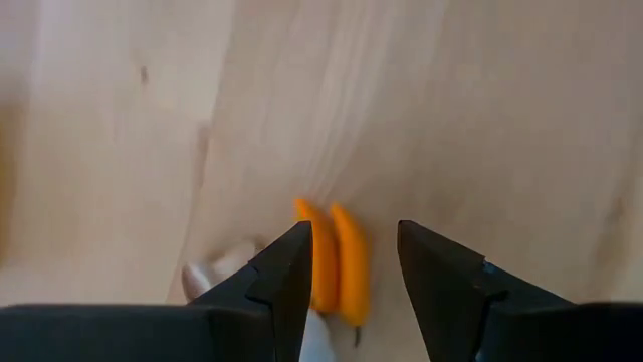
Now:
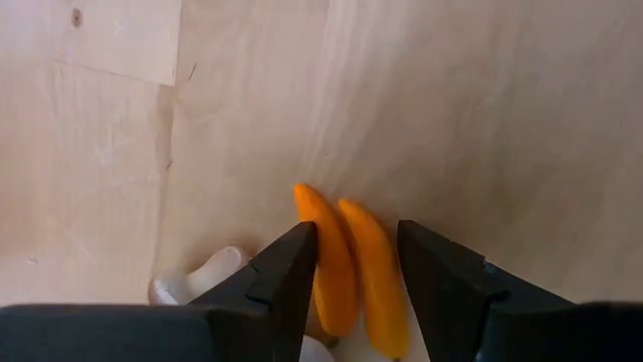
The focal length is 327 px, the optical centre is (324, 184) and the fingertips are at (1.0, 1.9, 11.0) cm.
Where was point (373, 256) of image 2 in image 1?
[353, 246]
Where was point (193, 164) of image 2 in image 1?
[219, 182]
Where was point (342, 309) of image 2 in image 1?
[327, 289]
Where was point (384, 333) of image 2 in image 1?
[351, 303]
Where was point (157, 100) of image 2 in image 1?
[198, 135]
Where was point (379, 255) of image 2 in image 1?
[356, 246]
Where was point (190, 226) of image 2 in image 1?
[212, 227]
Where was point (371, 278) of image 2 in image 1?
[348, 265]
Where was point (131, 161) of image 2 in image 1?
[172, 179]
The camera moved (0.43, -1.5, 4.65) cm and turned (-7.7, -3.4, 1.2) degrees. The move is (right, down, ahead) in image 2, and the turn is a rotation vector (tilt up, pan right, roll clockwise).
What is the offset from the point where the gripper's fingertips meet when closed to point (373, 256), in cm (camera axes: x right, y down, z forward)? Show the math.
Match in image 1: (353, 246)
Lens distortion: small
Corrected for the turn = (353, 246) rotated by (7.7, 3.4, -1.2) degrees = (373, 201)
Parallax in y = 201 - 256 = -55 px
Pixels from centre = 201 - 184 = 17 px
Depth = (focal length · move down - pixels from centre · move ahead) / parallax = (327 · (-1.5) - 17 · 4.65) / (-55) = (-490.5 - 79.05) / (-55) = -569.55 / (-55) = 10.4 cm
Right of the camera = (x - centre x) · depth / focal length = (373 - 324) · 10.4 / 327 = 1.6 cm
Down from the camera = (y - centre y) · depth / focal length = (256 - 184) · 10.4 / 327 = 2.3 cm
Offset = (right, down, depth) - fingertips = (1.6, 2.3, 10.4) - (1.0, 1.9, 11.0) = (0.6, 0.4, -0.6) cm
If I closed now, would that point be between the fingertips? yes
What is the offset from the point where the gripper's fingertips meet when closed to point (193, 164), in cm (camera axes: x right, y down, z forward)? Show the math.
Match in image 1: (219, 182)
Lens distortion: small
Corrected for the turn = (219, 182) rotated by (7.7, 3.4, -1.2) degrees = (239, 140)
Parallax in x = 239 - 193 = 46 px
Pixels from centre = 239 - 324 = -85 px
Depth = (focal length · move right - pixels from centre · move ahead) / parallax = (327 · 0.43 - (-85) · 4.65) / 46 = (140.61 - (-395.25)) / 46 = 535.86 / 46 = 11.6 cm
Right of the camera = (x - centre x) · depth / focal length = (193 - 324) · 11.6 / 327 = -4.6 cm
Down from the camera = (y - centre y) · depth / focal length = (164 - 184) · 11.6 / 327 = -0.7 cm
Offset = (right, down, depth) - fingertips = (-4.6, -0.7, 11.6) - (1.0, 1.9, 11.0) = (-5.6, -2.6, 0.6) cm
If I closed now, would that point be between the fingertips? no
